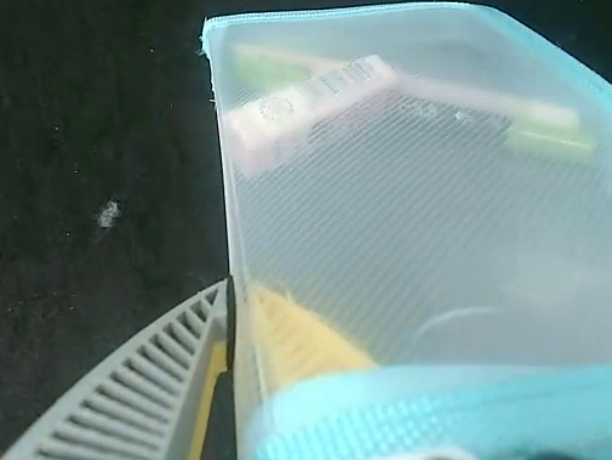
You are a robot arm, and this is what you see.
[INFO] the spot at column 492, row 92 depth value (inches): 9
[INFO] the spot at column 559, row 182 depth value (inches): 9
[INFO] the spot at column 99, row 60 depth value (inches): 9
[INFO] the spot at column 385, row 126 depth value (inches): 9
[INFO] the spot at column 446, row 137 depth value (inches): 9
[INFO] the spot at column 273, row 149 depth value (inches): 9
